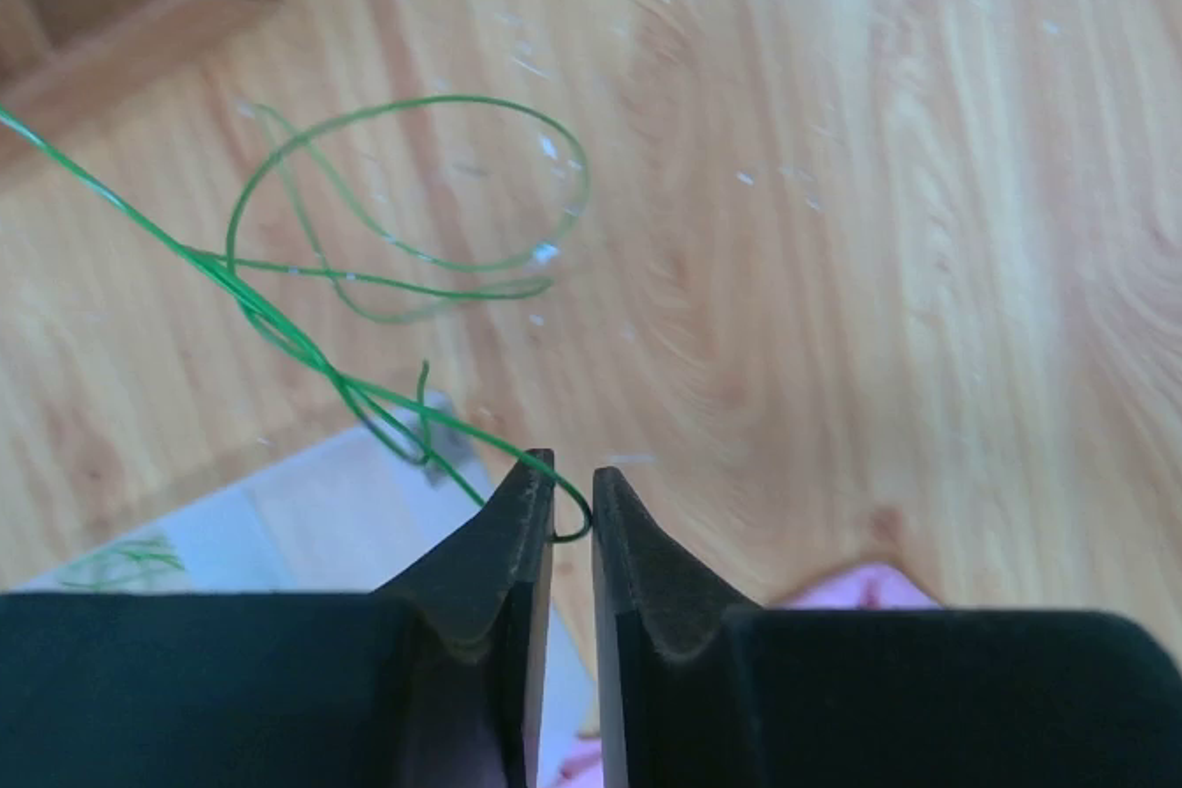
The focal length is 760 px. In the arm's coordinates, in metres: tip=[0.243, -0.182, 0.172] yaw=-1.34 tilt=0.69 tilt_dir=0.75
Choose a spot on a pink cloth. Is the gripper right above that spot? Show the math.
Pink cloth: at (873, 586)
Going straight down, the gripper lands at: (738, 318)
Offset right in the picture ≈ 0.061 m
Offset up in the picture ≈ -0.099 m
Picture right, in the arm's axes = (cos(yaw), sin(yaw)) = (cos(-1.34), sin(-1.34)) = (0.229, -0.973)
Picture up, in the arm's axes = (-sin(yaw), cos(yaw)) = (0.973, 0.229)
Move = offset right · picture right + offset up · picture up = 0.061 · (0.229, -0.973) + (-0.099) · (0.973, 0.229) = (-0.082, -0.082) m
New position = tip + move = (0.243, -0.182) + (-0.082, -0.082) = (0.161, -0.264) m
Distance to move = √((-0.082)² + (-0.082)²) = 0.116 m
Lined up (within 0.02 m)? 0.116 ≥ 0.02, so no
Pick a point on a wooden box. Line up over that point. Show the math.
Wooden box: at (58, 23)
Going straight down, the gripper lands at: (738, 318)
Offset right in the picture ≈ -0.313 m
Offset up in the picture ≈ 0.115 m
Picture right, in the arm's axes = (cos(yaw), sin(yaw)) = (cos(-1.34), sin(-1.34)) = (0.229, -0.973)
Picture up, in the arm's axes = (-sin(yaw), cos(yaw)) = (0.973, 0.229)
Move = offset right · picture right + offset up · picture up = -0.313 · (0.229, -0.973) + 0.115 · (0.973, 0.229) = (0.040, 0.331) m
New position = tip + move = (0.243, -0.182) + (0.040, 0.331) = (0.283, 0.149) m
Distance to move = √(0.040² + 0.331²) = 0.333 m
Already lined up (within 0.02 m)? 0.333 ≥ 0.02, so no
